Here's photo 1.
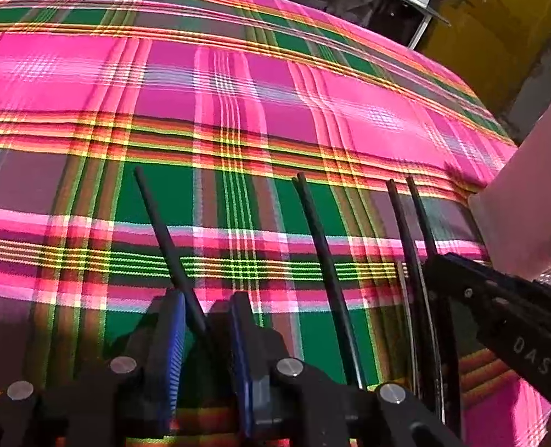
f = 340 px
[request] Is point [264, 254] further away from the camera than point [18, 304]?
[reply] yes
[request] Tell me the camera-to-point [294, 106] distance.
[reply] The depth is 22.7cm.
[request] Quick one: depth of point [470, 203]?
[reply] It's 25.9cm away.
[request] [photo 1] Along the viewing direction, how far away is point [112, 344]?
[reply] 10.5cm from the camera.
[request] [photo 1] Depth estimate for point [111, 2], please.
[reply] Its depth is about 25.2cm.
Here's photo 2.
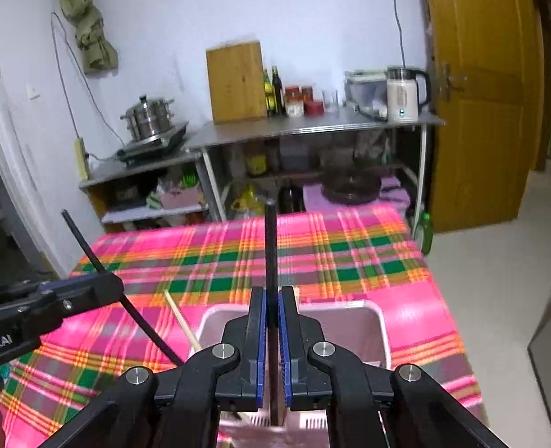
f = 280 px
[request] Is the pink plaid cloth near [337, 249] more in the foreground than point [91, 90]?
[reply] yes
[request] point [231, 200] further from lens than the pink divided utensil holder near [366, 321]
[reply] yes
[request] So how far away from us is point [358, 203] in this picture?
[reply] Close to 129.5cm.
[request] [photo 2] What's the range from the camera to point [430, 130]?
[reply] I'd say 121.0cm.
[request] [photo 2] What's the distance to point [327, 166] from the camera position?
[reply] The depth is 150.8cm.
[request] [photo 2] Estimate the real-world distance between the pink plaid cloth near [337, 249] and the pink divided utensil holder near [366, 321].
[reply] I get 27.8cm.
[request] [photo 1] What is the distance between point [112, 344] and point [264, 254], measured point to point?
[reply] Roughly 7.6cm in a straight line.
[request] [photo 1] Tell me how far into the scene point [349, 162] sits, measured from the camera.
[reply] Somewhere near 21.5cm.
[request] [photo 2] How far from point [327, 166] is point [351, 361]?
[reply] About 150.5cm apart.
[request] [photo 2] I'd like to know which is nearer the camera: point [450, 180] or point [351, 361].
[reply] Point [351, 361] is the nearer one.
